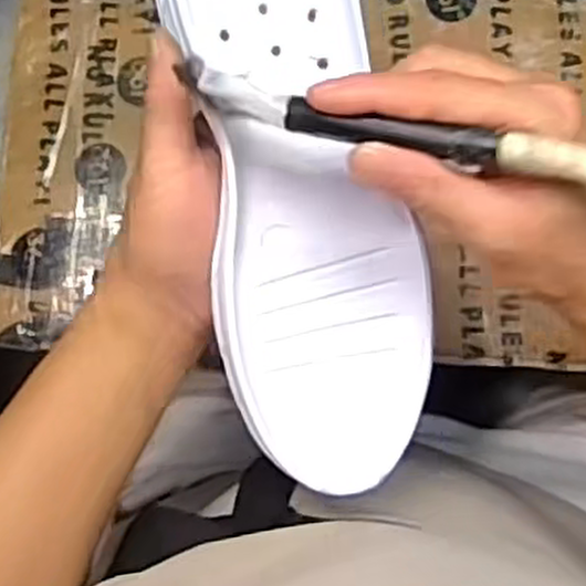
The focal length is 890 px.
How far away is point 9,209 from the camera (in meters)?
0.57

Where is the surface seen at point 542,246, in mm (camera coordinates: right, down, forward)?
(94, -18, 332)

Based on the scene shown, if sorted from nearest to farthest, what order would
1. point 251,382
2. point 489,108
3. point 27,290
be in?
1. point 489,108
2. point 251,382
3. point 27,290

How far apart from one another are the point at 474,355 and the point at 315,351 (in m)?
0.18

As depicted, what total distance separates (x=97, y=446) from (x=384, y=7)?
34.2 centimetres

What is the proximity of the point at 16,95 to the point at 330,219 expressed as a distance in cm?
28.2

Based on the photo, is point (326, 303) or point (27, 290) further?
point (27, 290)

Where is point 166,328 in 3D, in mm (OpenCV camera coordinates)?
(-57, 16, 405)

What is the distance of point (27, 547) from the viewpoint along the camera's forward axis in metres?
0.39

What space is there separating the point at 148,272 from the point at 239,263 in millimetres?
41

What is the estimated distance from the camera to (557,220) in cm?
32.9

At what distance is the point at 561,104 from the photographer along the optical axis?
32.1 centimetres

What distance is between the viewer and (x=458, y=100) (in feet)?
1.05

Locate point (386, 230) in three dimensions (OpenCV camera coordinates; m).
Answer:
(0.043, -0.029, 0.403)

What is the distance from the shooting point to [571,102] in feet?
1.05

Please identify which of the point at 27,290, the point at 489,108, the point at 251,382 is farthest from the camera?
the point at 27,290

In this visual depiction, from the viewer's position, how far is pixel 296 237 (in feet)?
1.32

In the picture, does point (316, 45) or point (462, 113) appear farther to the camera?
point (316, 45)

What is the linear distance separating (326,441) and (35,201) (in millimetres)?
281

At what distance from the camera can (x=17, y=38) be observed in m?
0.58

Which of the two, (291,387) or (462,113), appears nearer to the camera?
(462,113)

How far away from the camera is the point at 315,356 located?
40.1 cm

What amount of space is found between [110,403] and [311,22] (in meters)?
0.20
